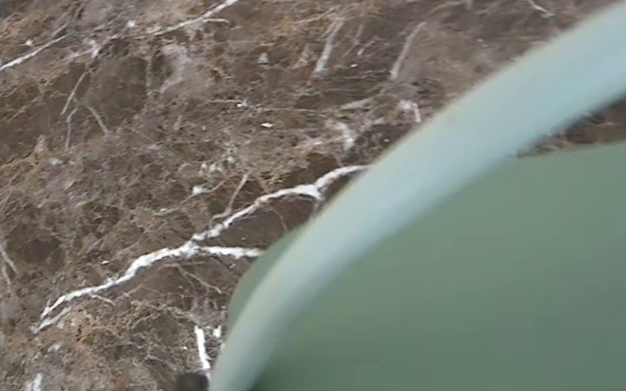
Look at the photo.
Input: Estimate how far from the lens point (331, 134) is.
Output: 37.2 cm
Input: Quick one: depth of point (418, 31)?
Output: 36.5 cm
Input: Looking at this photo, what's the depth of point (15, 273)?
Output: 43.5 cm
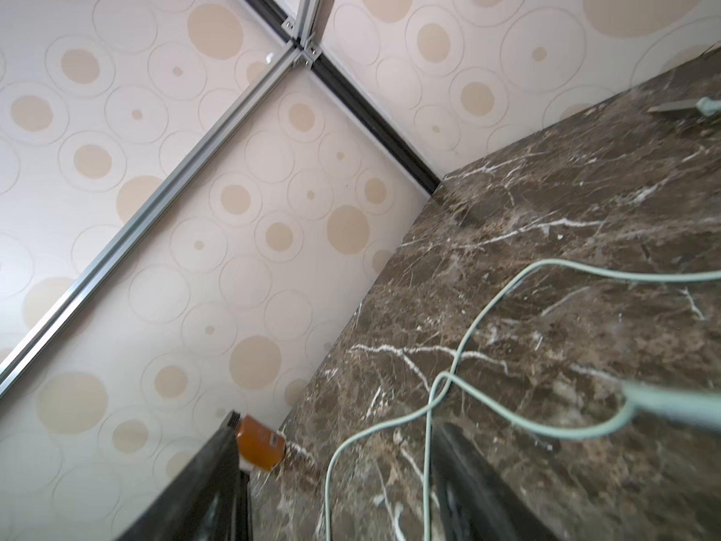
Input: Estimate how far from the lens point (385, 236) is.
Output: 72.7 cm
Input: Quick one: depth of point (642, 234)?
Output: 26.3 cm
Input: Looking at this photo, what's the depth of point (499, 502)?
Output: 6.6 cm
